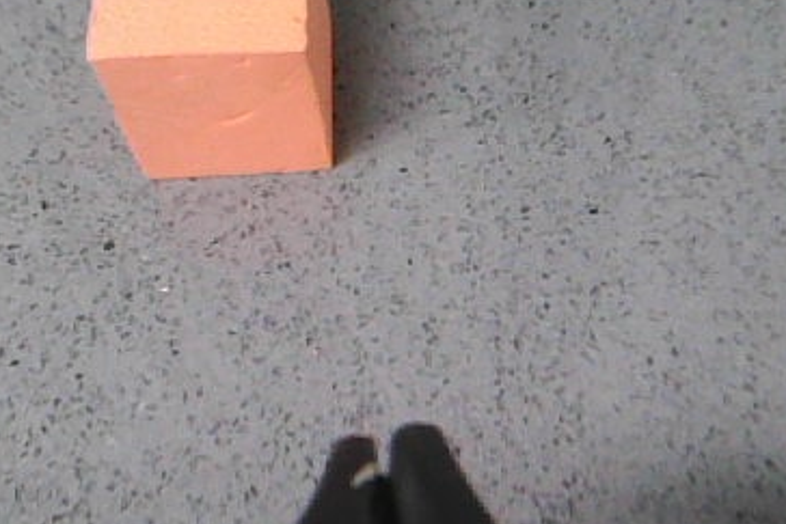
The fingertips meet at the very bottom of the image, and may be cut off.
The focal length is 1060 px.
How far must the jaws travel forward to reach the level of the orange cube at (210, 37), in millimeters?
187
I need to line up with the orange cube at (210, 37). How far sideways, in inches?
2.0 left
